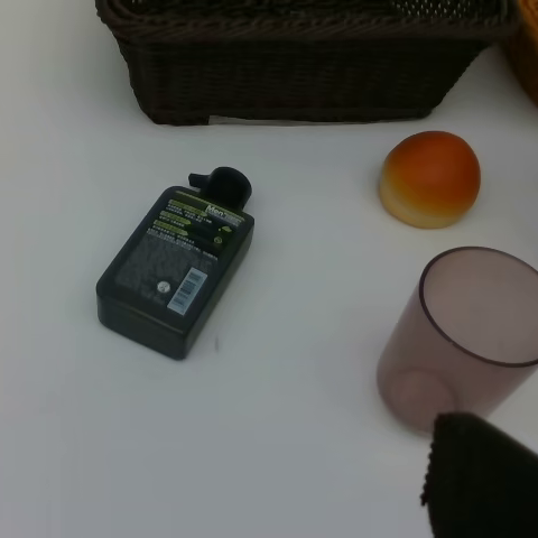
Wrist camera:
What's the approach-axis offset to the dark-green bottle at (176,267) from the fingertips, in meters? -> 0.273 meters
